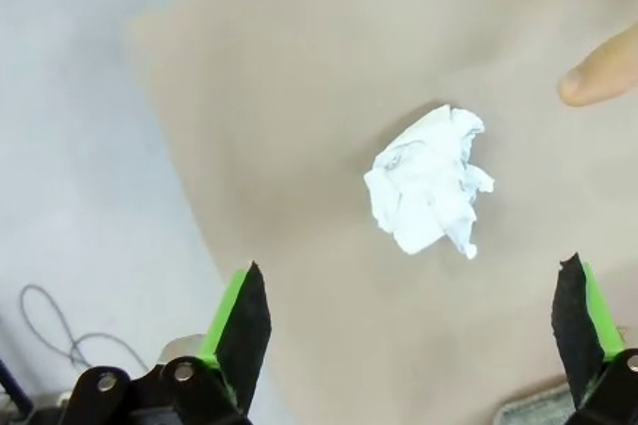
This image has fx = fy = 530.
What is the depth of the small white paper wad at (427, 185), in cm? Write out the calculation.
Actual size ≈ 6.7 cm
Opposite edges: (409, 254), (449, 104)
Size in the image = √((449 − 409)² + (254 − 104)²) = 155 px
Depth = focal length × actual size / size in the image = 530 × 6.7 / 155 = 22.9 cm
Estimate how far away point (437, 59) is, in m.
0.239
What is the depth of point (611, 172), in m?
0.259
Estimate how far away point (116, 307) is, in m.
1.205
